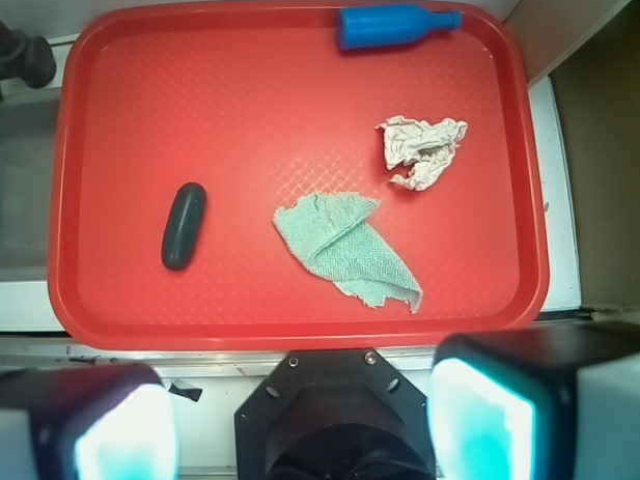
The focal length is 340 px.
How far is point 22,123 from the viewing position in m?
0.284

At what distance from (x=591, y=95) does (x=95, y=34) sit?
0.446m

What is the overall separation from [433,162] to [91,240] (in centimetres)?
29.7

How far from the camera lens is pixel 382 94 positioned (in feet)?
1.017

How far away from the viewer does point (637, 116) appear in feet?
0.797

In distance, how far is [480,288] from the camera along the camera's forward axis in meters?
0.301

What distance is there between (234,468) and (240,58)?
14.02 inches

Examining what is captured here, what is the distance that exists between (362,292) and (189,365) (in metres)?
0.157

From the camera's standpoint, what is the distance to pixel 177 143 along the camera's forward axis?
29.0 centimetres

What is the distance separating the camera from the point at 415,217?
302 mm

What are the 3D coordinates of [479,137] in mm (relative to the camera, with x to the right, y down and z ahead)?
(147, -95, 315)

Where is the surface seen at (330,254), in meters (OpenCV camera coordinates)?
(0.009, 0.012, 0.288)

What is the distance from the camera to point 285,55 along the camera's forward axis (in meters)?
0.305

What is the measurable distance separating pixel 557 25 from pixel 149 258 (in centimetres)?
39.0

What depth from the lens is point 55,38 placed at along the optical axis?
299mm

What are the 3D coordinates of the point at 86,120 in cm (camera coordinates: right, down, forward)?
(-20.6, -10.6, 28.5)

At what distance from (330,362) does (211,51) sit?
287 millimetres

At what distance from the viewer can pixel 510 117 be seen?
0.313m
